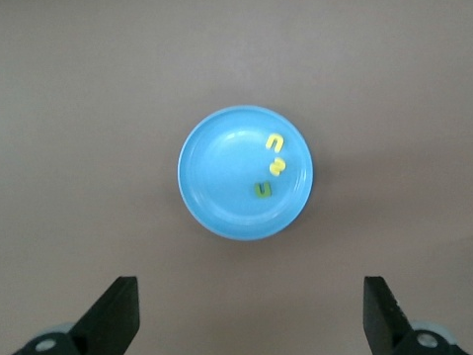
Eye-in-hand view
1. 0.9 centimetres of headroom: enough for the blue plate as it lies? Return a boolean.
false
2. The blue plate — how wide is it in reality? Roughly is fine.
20 centimetres
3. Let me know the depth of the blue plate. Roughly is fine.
58 centimetres
